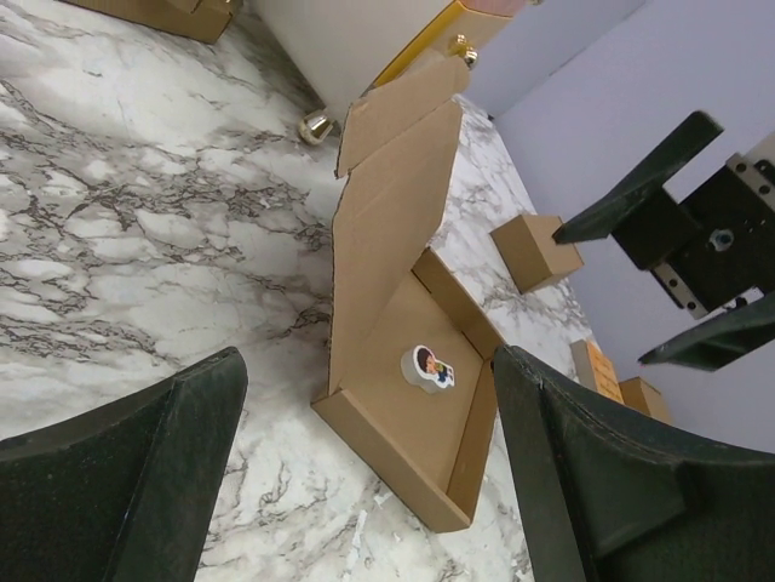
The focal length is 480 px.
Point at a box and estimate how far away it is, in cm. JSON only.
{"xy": [415, 427], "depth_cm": 36.5}
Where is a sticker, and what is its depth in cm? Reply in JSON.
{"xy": [424, 370], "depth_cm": 37.9}
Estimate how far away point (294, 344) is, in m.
0.314
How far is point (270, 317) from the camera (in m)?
0.309
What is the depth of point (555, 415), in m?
0.098
